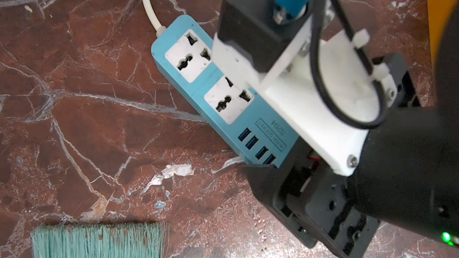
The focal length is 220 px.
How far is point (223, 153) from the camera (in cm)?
22.8
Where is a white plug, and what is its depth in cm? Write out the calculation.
Position in the image: (187, 55)
Edges: (176, 42), (203, 69)
Apparent span = √((203 − 176)² + (69 − 42)²) = 38 px
Physical span ≈ 3.4 cm
Distance from the camera = focal length × physical span / apparent span = 220 × 3.4 / 38 = 19.7 cm
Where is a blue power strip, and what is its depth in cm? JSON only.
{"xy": [260, 136], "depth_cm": 19.9}
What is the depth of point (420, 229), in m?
0.10
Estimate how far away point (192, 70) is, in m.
0.20
